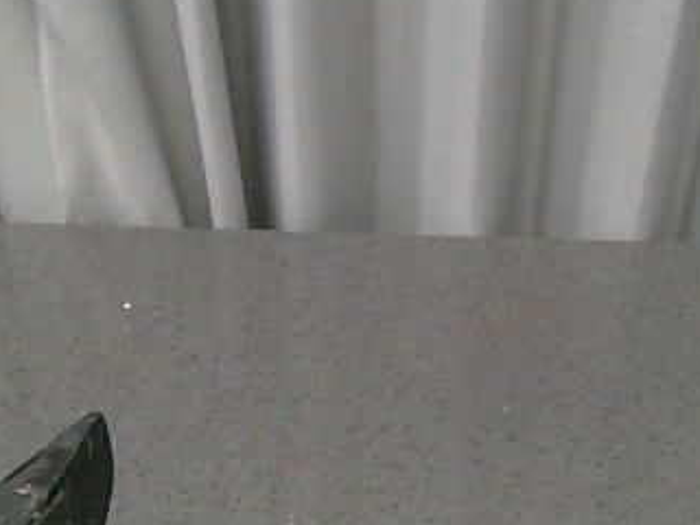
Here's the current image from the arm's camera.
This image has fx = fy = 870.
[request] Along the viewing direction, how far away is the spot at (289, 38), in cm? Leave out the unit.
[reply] 63.2
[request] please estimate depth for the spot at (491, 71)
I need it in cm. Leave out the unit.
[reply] 64.2
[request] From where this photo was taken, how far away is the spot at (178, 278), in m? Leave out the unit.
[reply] 0.655
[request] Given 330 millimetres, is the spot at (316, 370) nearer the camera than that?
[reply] No.
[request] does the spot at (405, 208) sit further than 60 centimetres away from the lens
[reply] Yes.
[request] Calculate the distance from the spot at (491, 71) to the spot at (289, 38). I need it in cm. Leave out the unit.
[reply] 15.0
